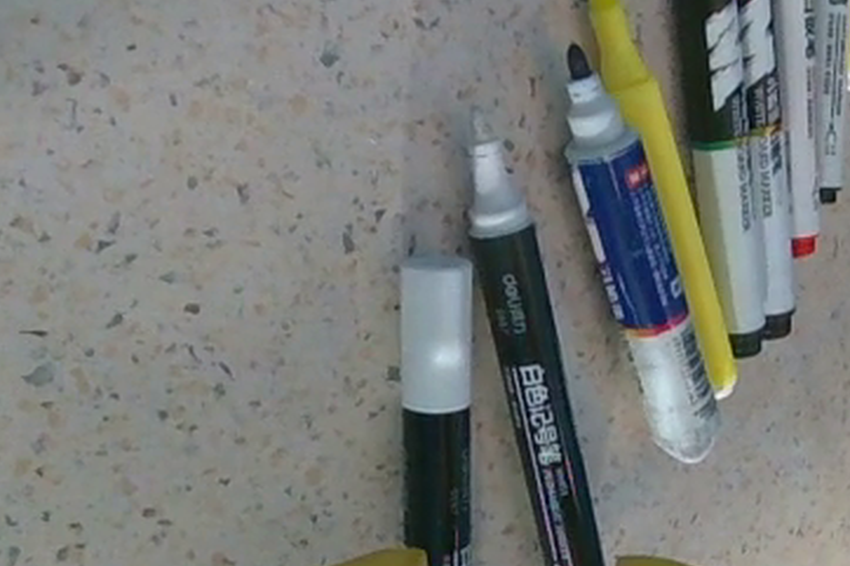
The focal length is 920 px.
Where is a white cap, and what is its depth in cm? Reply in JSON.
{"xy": [437, 280], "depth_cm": 18.7}
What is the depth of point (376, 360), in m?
0.20
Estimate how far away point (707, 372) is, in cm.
24.8
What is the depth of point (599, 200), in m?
0.22
